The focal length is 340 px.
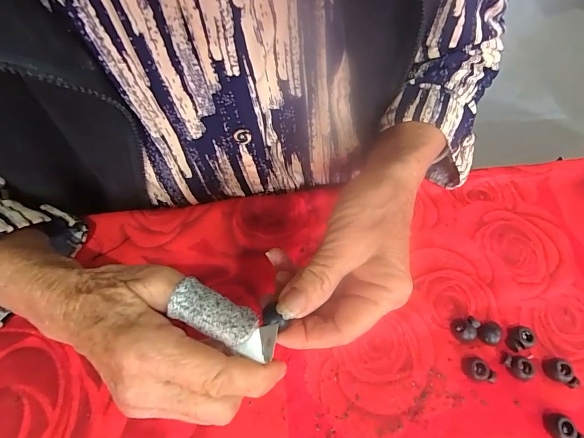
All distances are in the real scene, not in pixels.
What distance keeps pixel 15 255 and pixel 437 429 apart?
11.13 inches

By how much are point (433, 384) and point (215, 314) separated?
0.161 meters

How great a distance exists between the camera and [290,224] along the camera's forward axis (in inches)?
11.14

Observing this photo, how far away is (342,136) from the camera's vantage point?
262mm

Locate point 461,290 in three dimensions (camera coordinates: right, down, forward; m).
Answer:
(0.131, 0.055, 0.262)

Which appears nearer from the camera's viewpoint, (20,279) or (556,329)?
(20,279)

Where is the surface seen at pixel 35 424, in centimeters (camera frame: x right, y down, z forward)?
(-15.7, 12.6, 20.8)

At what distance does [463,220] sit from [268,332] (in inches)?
8.14

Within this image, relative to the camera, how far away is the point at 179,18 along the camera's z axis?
6.55 inches

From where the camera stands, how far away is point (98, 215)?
0.276 m

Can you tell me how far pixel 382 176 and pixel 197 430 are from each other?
0.193 metres

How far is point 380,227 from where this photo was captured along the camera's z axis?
0.191 metres

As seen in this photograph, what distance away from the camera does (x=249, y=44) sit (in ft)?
0.611

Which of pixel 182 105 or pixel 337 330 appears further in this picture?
pixel 182 105

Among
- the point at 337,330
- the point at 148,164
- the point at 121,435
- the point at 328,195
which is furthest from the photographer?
the point at 328,195

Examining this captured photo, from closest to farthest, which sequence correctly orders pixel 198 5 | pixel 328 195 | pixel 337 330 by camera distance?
pixel 198 5, pixel 337 330, pixel 328 195

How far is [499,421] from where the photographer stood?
8.73 inches

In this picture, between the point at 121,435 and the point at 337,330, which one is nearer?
the point at 337,330

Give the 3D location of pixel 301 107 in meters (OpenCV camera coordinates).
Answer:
(0.006, -0.075, 0.228)

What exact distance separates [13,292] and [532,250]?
1.218ft

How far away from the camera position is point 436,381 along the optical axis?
9.20 inches

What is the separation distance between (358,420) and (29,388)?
0.695 ft

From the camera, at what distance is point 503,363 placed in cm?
23.8
